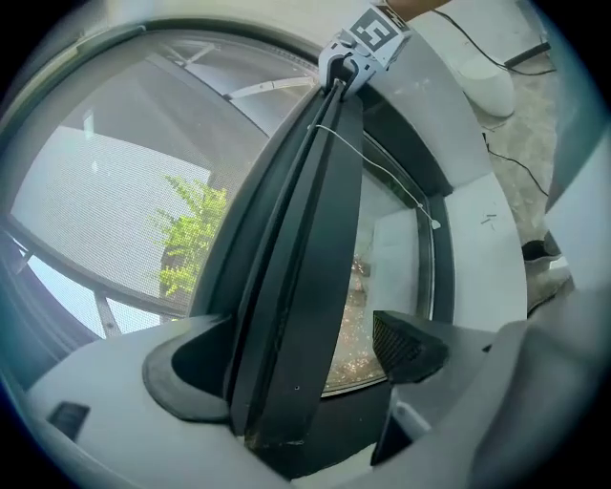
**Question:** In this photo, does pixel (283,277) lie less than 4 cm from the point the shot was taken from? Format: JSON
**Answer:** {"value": false}

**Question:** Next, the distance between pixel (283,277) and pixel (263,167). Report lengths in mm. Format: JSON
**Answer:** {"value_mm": 105}

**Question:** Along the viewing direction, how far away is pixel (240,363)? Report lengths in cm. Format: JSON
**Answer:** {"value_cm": 7.1}

